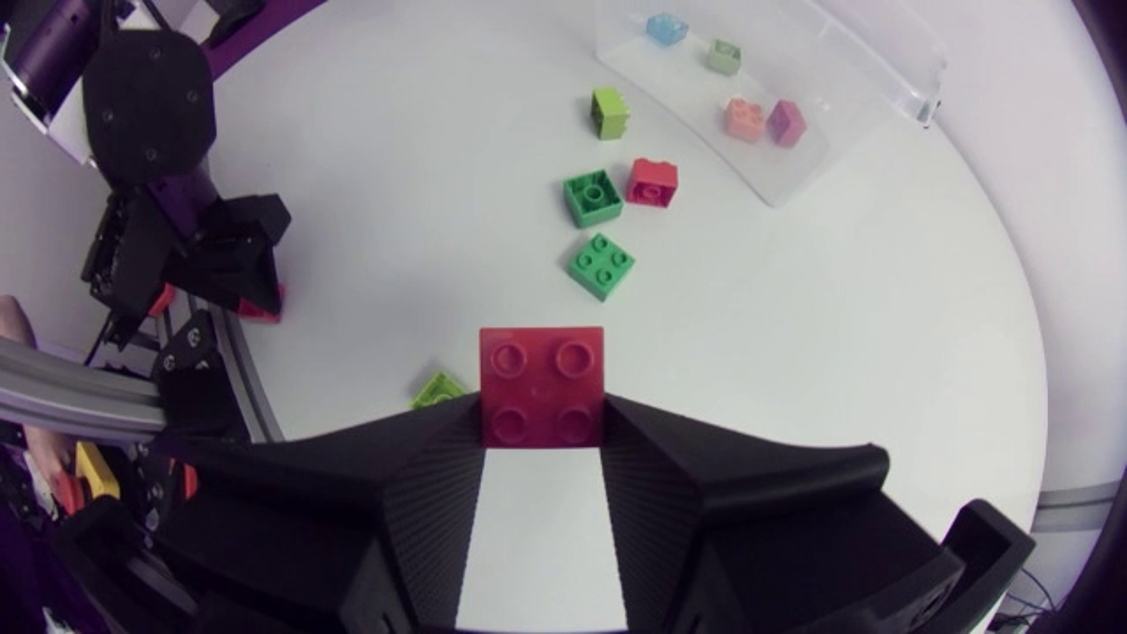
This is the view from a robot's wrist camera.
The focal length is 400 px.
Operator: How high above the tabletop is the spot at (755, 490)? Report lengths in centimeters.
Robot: 21.4 cm
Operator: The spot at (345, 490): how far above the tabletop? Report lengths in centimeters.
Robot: 21.6 cm
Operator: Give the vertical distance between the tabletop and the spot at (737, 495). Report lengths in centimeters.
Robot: 21.4 cm
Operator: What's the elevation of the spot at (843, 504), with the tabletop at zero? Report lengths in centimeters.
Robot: 21.3 cm
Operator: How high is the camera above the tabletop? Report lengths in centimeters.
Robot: 25.7 cm
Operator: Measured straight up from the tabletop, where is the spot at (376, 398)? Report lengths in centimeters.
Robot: 0.0 cm
